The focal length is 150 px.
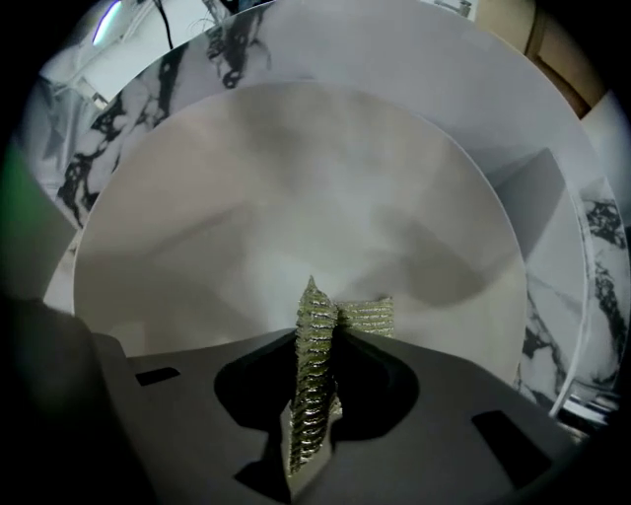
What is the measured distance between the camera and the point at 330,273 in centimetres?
13.1

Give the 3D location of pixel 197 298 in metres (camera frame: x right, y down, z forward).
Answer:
(-0.130, 0.049, 0.132)

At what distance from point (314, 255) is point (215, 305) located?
115 millimetres

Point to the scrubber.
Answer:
[313, 395]

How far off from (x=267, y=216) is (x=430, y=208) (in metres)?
0.16

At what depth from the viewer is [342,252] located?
0.13 metres

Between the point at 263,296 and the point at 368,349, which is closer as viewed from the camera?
the point at 368,349

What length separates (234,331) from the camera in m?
0.13

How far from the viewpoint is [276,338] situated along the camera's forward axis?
0.261 feet

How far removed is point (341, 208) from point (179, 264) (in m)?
0.19

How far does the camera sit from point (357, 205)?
0.440 ft

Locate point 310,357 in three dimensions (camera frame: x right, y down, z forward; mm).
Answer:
(-5, 64, 81)

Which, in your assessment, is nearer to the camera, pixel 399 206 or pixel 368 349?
pixel 368 349

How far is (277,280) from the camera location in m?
0.13

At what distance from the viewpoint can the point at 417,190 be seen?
13.1 centimetres

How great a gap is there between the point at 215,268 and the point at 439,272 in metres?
0.23

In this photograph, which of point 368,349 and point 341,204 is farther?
point 341,204

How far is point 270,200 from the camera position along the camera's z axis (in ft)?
0.44
